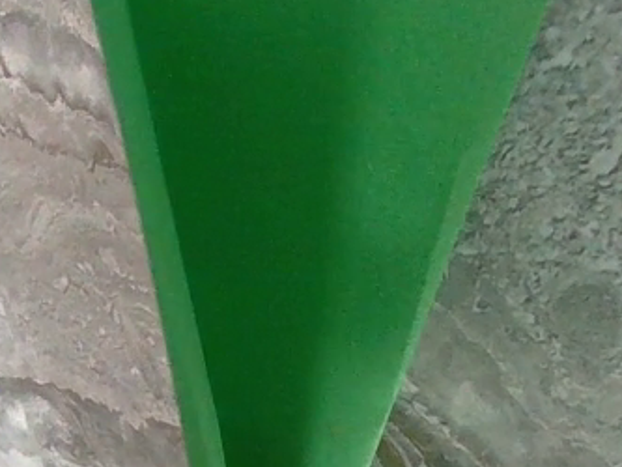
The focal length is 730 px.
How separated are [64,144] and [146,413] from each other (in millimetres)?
89

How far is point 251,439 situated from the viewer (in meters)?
0.132

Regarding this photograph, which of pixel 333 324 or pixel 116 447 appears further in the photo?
pixel 116 447

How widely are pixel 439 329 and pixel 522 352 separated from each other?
0.049ft

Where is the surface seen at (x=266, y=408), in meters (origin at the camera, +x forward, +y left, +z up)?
(0.130, 0.008, -0.032)

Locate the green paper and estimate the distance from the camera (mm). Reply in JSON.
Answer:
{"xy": [342, 135], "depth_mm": 113}

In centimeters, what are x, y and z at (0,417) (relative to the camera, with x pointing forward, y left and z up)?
(38.0, 17.2, -10.2)

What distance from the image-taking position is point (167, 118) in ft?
0.422

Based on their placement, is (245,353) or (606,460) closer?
(606,460)

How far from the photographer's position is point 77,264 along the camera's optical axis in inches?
8.72

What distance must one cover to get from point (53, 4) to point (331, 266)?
0.344 ft

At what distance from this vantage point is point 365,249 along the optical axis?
11.7cm

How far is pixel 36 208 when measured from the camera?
0.750 ft

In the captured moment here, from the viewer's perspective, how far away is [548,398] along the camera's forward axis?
0.371 ft

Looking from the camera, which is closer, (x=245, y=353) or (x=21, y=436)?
(x=245, y=353)

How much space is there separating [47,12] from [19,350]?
176mm

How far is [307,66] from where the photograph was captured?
0.113m

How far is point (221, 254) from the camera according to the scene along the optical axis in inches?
5.10
